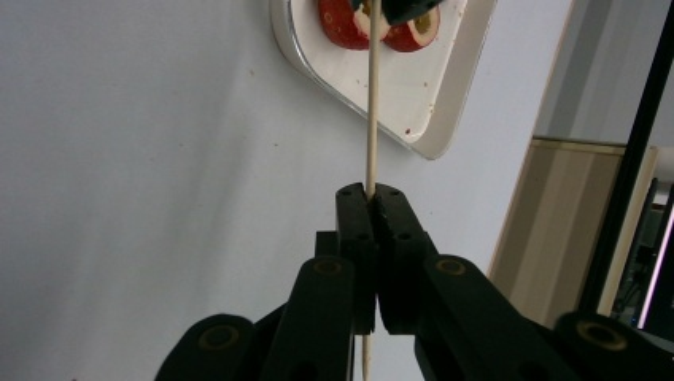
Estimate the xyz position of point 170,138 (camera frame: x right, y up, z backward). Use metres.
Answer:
(-0.054, 0.017, -0.112)

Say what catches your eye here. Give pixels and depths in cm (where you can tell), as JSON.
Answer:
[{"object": "skewer", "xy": [372, 119]}, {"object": "tray", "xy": [429, 96], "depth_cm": 22.0}]

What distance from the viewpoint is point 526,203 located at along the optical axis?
1.32 metres

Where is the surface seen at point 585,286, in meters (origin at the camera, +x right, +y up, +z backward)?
(0.842, -0.326, -1.157)

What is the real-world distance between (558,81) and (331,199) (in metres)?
1.57

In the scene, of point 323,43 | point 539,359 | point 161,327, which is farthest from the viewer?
point 323,43

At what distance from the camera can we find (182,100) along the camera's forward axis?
11.2 centimetres

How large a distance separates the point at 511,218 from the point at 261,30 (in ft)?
4.67

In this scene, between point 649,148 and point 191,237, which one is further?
point 649,148

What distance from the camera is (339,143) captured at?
17.3cm

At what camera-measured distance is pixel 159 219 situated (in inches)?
4.52

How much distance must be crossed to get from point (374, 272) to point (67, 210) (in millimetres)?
86

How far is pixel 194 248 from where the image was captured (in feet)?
0.41

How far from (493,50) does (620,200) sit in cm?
106.3

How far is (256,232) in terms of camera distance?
14.7 cm

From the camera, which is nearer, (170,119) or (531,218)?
(170,119)

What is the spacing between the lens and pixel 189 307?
13.0 cm

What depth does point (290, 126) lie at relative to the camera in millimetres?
147
